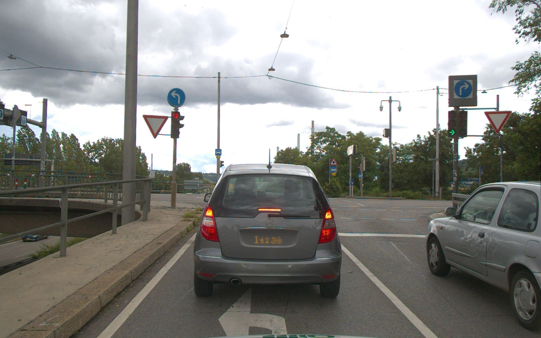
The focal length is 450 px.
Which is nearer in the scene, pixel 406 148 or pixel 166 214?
pixel 166 214

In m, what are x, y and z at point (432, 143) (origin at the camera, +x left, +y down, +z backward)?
(-17.46, -2.40, -50.37)

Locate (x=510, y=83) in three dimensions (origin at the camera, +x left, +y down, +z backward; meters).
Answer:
(-10.53, -3.55, -20.38)

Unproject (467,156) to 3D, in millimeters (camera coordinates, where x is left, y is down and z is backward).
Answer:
(-22166, -1100, -52254)

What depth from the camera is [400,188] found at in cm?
5185

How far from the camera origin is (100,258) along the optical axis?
21.7ft

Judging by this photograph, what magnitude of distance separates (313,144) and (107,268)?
68.9 meters

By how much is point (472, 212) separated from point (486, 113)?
11.0m

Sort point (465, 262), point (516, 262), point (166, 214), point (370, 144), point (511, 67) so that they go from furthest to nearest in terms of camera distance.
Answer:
point (370, 144), point (511, 67), point (166, 214), point (465, 262), point (516, 262)

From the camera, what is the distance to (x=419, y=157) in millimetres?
51991

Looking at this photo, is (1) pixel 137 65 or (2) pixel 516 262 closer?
(2) pixel 516 262

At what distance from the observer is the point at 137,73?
1162 centimetres

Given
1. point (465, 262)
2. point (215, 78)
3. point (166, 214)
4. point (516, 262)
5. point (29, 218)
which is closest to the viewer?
point (516, 262)

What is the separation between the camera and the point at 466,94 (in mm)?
15371

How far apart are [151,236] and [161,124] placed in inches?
270

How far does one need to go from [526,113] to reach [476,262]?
13.4m

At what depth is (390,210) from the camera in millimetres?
19144

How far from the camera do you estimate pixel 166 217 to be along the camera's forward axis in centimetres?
1250

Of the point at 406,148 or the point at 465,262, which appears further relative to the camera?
the point at 406,148

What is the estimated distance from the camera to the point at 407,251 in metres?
8.86

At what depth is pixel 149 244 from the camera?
26.2 ft

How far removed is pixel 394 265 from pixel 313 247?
114 inches

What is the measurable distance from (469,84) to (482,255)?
1127 cm
